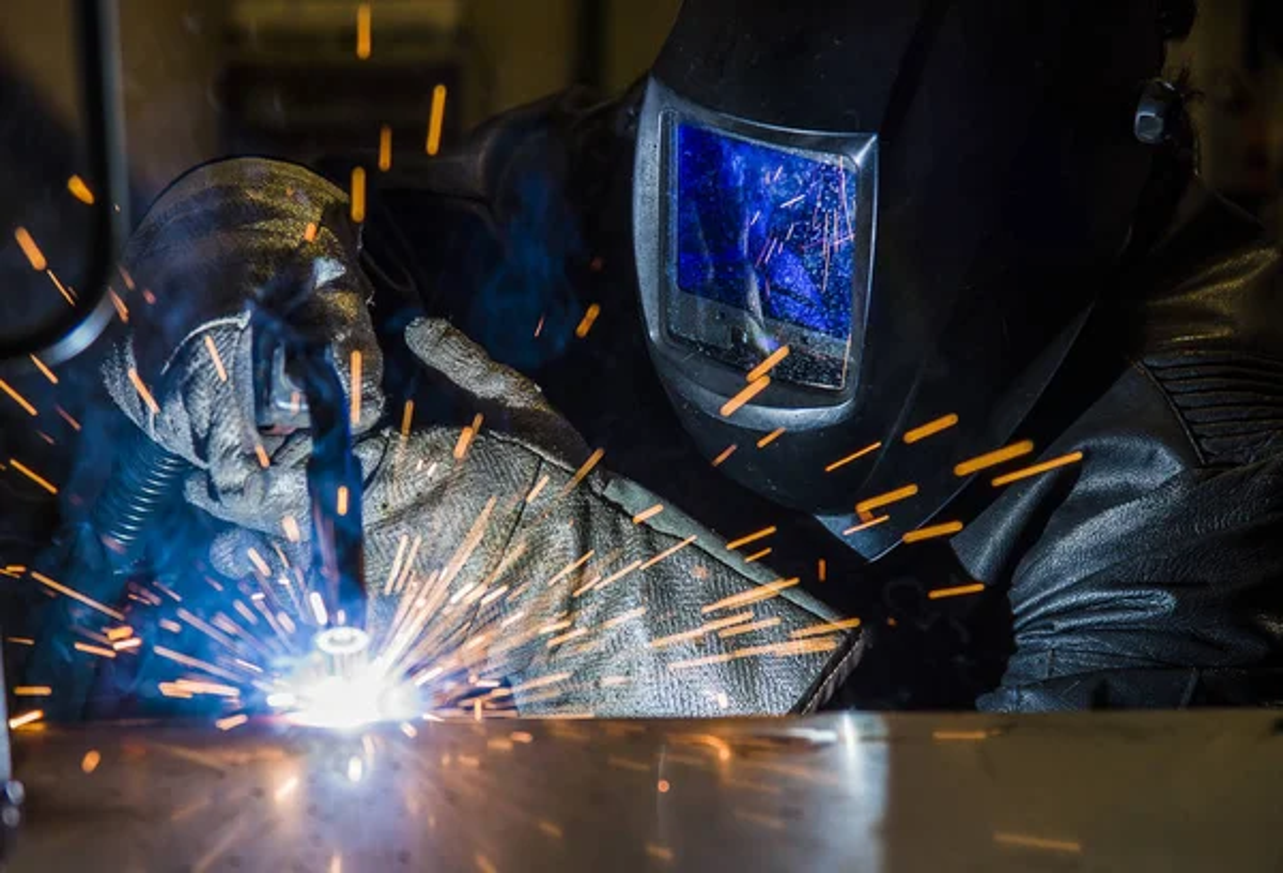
Let's figure out how wide the reflective visor is.
123 millimeters
i need the depth for the welding torch
810 millimeters
What's the camera's distance to the reflective visor?
954 millimeters
